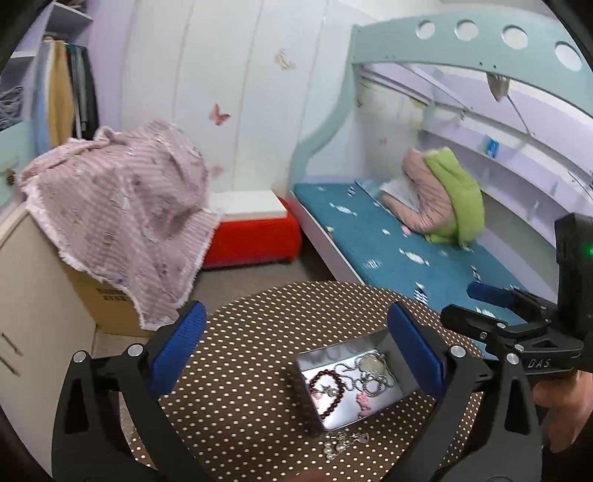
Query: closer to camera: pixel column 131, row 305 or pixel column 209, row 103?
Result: That would be pixel column 131, row 305.
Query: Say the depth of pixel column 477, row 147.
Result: About 116.1 cm.
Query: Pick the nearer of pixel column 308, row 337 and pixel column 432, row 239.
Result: Pixel column 308, row 337 is the nearer one.
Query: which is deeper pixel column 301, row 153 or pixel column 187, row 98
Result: Pixel column 301, row 153 is further away.
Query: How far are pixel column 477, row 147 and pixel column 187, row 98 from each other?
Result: Somewhere around 193.3 cm.
